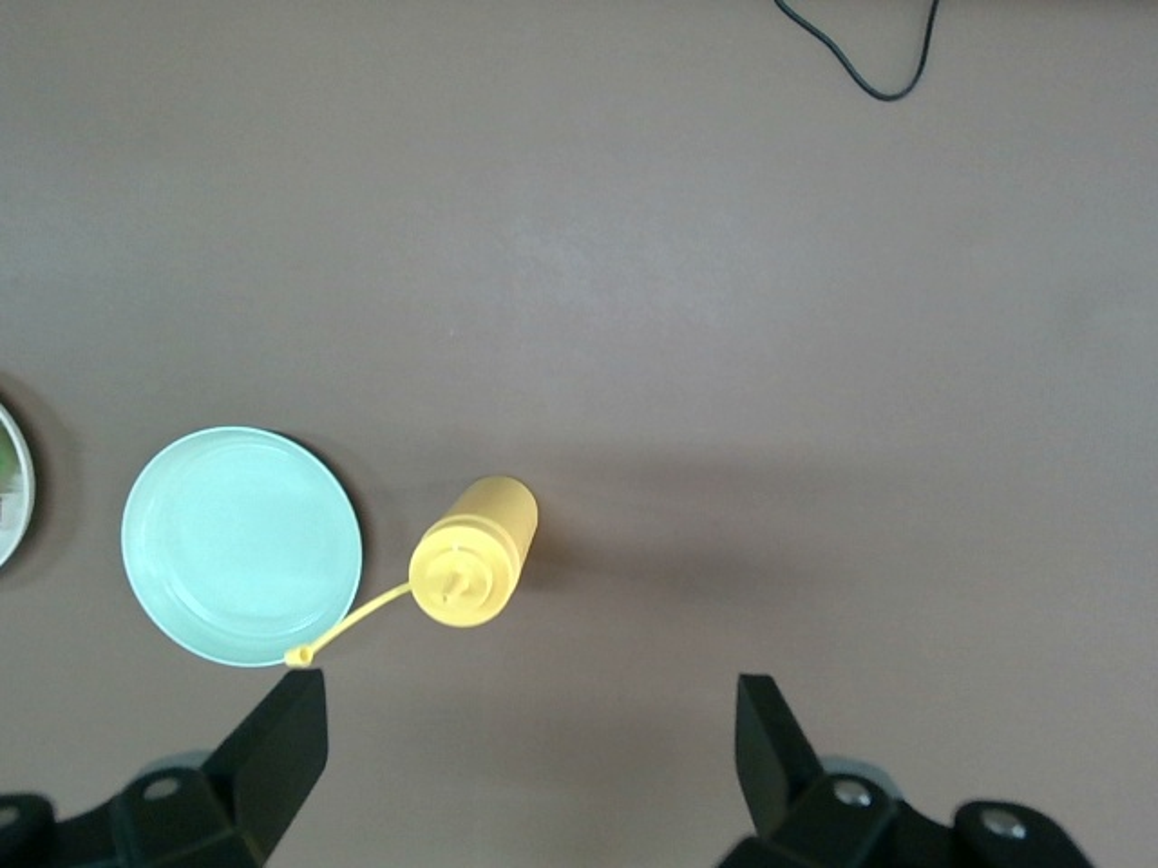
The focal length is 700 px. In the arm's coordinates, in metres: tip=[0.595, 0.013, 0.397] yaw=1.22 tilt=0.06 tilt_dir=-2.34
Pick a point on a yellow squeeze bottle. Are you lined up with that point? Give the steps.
Yellow squeeze bottle: pixel (467, 559)
Going straight down, the gripper lands at: (594, 466)
Gap right in the picture ~ -0.066 m
Gap up in the picture ~ -0.031 m
Picture right, in the arm's axes = (cos(yaw), sin(yaw)) = (cos(1.22), sin(1.22)) = (0.344, 0.939)
Picture up, in the arm's axes = (-sin(yaw), cos(yaw)) = (-0.939, 0.344)
Move = gap right * picture right + gap up * picture up = -0.066 * (0.344, 0.939) + (-0.031) * (-0.939, 0.344) = (0.006, -0.073) m
Target = tip + move = (0.595, 0.013) + (0.006, -0.073) = (0.601, -0.060) m
Length of the move = sqrt(0.006**2 + (-0.073)**2) = 0.073 m
Lined up (within 0.02 m)? 0.073 >= 0.02, so no
